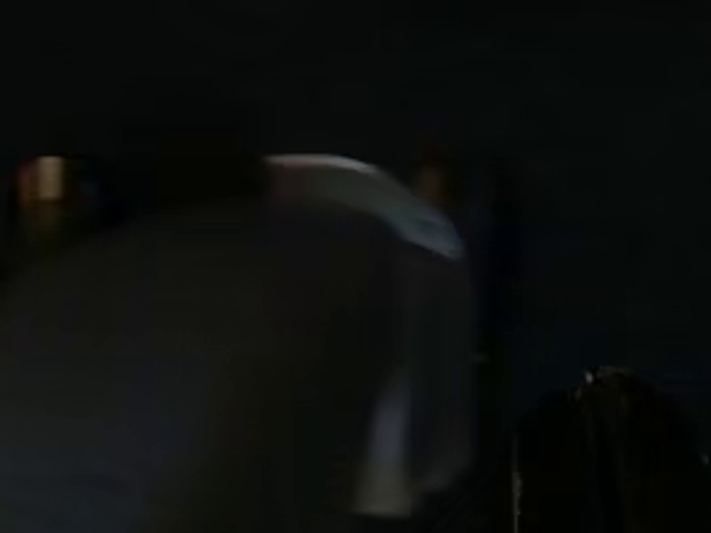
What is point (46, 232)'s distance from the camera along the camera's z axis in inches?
26.86

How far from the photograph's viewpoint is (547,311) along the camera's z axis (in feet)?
2.07

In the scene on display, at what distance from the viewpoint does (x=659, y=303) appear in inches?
24.33

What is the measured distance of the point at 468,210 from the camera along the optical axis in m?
0.64

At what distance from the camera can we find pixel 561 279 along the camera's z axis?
0.63m
